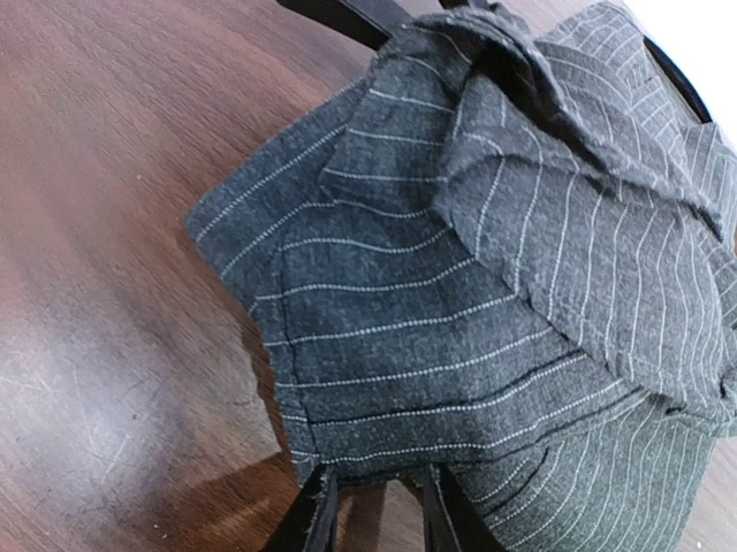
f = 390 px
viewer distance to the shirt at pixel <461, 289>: 9 cm
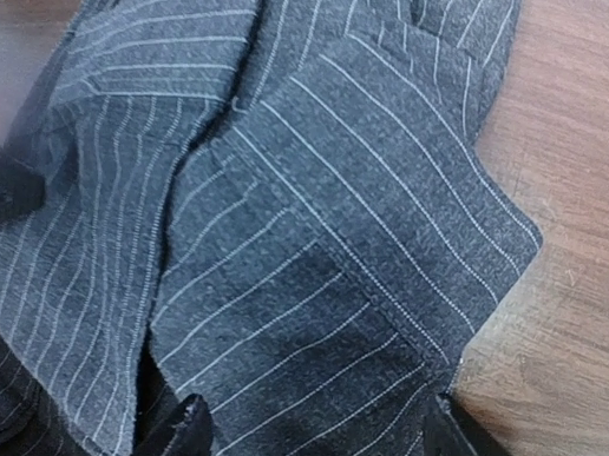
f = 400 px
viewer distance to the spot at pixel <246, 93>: 13 cm
